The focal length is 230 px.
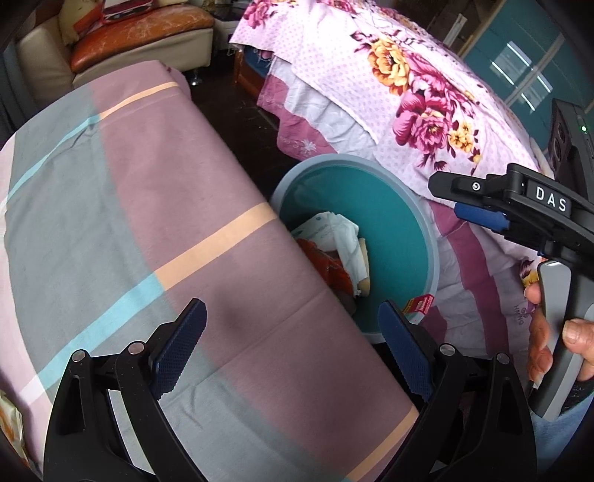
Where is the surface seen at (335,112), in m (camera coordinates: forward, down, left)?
(0.423, -0.274, -0.095)

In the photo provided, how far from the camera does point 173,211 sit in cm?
14.6

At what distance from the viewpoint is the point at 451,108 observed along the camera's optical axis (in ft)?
0.818

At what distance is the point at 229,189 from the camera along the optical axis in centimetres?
16.3

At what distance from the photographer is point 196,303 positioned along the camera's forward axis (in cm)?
10.1

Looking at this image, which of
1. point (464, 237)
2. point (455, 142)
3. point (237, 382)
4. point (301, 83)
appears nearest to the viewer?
point (237, 382)

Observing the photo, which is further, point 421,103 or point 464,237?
point 464,237

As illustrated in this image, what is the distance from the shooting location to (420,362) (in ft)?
0.218

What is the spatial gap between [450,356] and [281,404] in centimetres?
10.6

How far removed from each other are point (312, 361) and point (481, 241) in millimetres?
357

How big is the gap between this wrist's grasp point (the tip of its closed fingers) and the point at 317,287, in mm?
30

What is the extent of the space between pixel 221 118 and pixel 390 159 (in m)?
0.820

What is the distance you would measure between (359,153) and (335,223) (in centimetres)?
17.3

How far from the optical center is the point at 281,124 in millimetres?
524

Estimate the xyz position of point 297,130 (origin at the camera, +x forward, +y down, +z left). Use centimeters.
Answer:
(52.7, -28.0, -1.8)

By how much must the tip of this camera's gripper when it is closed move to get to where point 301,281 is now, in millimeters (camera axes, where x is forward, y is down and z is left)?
(22, -8, -8)

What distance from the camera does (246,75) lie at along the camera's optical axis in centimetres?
66.2

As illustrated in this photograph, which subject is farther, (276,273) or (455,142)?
(455,142)

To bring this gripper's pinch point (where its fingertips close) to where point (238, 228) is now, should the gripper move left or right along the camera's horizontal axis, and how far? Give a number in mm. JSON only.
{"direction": "left", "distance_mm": 35}

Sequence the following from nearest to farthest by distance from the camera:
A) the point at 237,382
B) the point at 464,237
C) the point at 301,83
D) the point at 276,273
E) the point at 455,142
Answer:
the point at 237,382
the point at 276,273
the point at 455,142
the point at 464,237
the point at 301,83

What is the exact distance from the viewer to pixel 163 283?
0.127 metres

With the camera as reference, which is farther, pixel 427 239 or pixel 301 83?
pixel 301 83

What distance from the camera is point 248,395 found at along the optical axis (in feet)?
0.380

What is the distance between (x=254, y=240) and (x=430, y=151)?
0.327 m

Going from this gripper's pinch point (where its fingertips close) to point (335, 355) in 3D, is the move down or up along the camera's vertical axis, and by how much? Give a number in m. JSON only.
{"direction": "down", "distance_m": 0.042}

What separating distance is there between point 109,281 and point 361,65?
18.25 inches

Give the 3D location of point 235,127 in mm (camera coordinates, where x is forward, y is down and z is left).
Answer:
(867, -487, 234)
